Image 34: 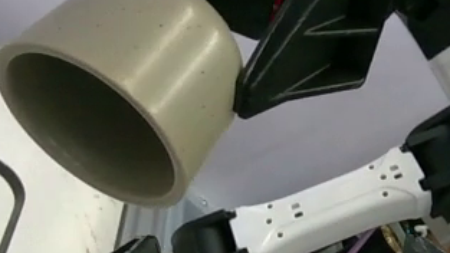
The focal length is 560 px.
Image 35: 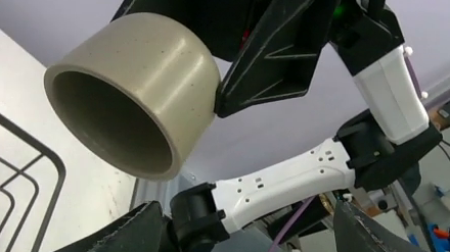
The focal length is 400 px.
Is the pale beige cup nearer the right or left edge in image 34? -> left
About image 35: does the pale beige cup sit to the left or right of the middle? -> left
